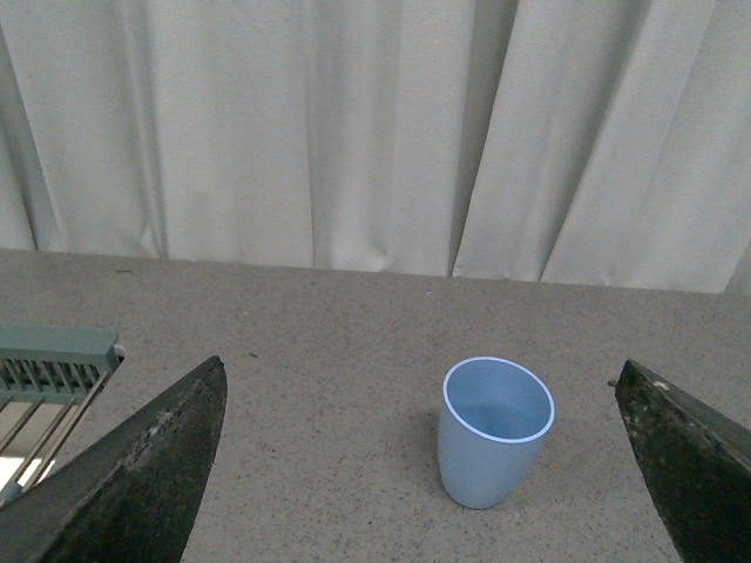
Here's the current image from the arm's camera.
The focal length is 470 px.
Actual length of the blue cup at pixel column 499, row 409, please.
4.5 inches
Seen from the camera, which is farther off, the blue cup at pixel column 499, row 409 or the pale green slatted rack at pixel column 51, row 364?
the pale green slatted rack
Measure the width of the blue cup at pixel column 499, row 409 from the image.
2.8 inches
